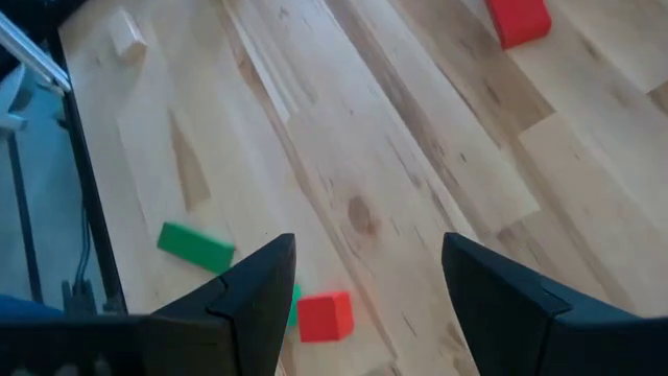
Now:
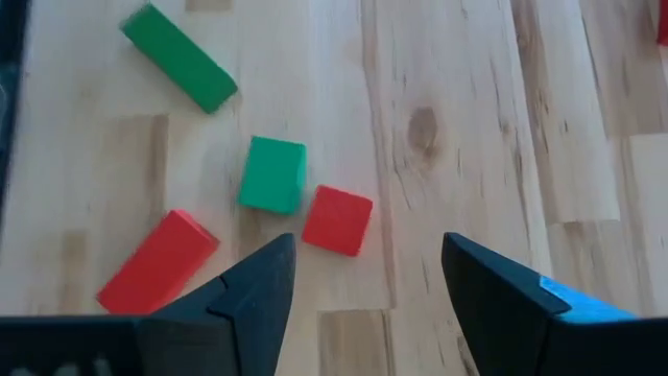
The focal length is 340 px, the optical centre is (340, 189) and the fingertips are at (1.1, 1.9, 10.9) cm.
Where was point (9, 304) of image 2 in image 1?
out of view
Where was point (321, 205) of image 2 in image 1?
[308, 312]
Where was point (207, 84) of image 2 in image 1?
[217, 258]
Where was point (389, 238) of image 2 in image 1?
[372, 307]
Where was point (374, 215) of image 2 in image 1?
[353, 298]
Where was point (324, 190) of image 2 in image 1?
[303, 302]
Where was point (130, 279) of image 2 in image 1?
out of view
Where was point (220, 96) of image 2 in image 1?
[226, 261]
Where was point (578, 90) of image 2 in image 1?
[459, 122]
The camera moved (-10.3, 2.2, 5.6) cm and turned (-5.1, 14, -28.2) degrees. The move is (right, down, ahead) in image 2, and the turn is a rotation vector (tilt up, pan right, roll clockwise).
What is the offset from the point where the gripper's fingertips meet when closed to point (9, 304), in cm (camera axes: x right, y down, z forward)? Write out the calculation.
Match in image 1: out of view, so can't triangulate
Depth ≈ 18.6 cm
Right of the camera ≈ -18.3 cm
Down from the camera ≈ 6.4 cm
Offset = (right, down, depth) - fingertips = (-18.3, 6.4, 18.6) - (1.1, 1.9, 10.9) = (-19.4, 4.5, 7.7) cm
Would closing now pinch that exact spot? no
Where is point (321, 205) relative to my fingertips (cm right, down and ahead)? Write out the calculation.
Match in image 1: (308, 312)
Lens distortion: small
Without the rotation = (308, 312) rotated by (5.1, -14, 28.2) degrees = (175, 236)
Disparity in x = 175 - 321 = -146 px
Pixels from centre = 175 - 340 = -165 px
Depth = (focal length × move right - pixels from centre × move ahead) / disparity = (340 × (-10.3) - (-165) × 5.6) / (-146) = (-3502 - (-924)) / (-146) = -2578 / (-146) = 17.7 cm
Right of the camera = (x - centre x) × depth / focal length = (321 - 340) × 17.7 / 340 = -1.0 cm
Down from the camera = (y - centre y) × depth / focal length = (205 - 189) × 17.7 / 340 = 0.8 cm
Offset = (right, down, depth) - fingertips = (-1.0, 0.8, 17.7) - (1.1, 1.9, 10.9) = (-2.1, -1.1, 6.8) cm
Would closing now pinch that exact spot? no
